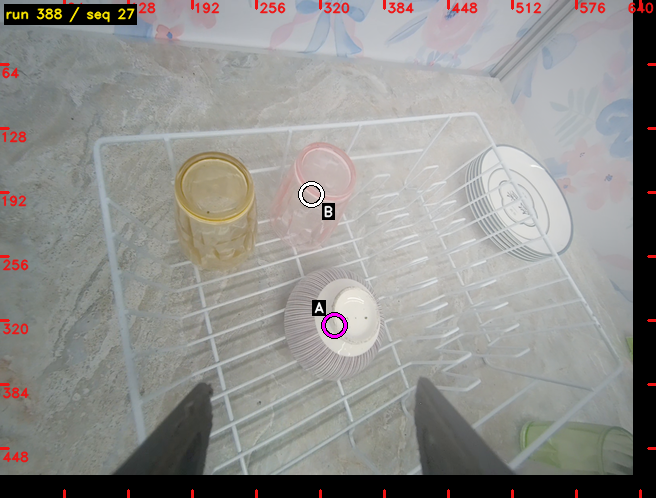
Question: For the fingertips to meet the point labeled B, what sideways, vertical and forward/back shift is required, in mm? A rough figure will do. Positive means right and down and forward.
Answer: [7, -15, 179]

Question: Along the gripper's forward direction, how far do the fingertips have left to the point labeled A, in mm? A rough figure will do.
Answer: 123

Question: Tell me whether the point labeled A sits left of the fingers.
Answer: no

